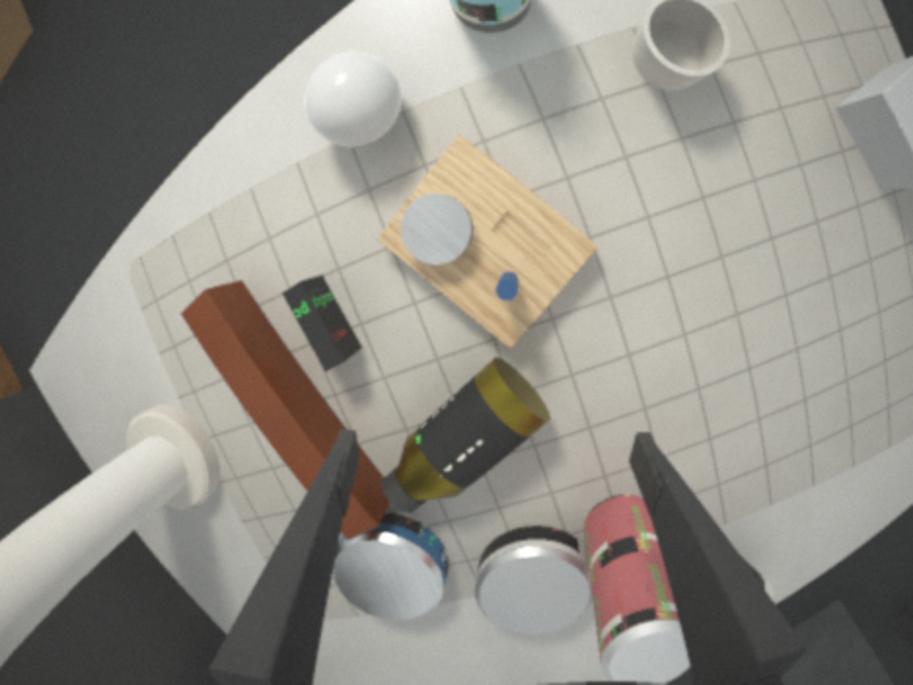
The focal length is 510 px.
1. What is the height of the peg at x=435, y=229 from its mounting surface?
14 millimeters
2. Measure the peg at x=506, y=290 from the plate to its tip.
40 millimeters
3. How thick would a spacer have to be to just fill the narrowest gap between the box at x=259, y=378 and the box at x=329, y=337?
31 millimeters
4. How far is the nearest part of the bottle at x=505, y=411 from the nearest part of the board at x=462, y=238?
10 millimeters
